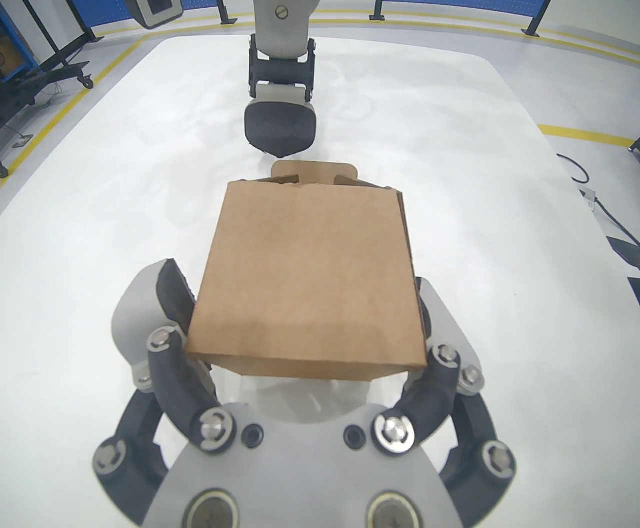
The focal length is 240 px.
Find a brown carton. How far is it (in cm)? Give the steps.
Position in the image: (309, 249)
Endpoints: (206, 264), (414, 275)
Size in the image = √((414 - 206)² + (275 - 264)²) = 208 px
Physical size ≈ 8.4 cm
Depth = focal length × physical size / size in the image = 240 × 8.4 / 208 = 9.7 cm
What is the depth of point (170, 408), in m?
0.067
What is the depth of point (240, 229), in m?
0.101
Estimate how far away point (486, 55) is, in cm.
171.7
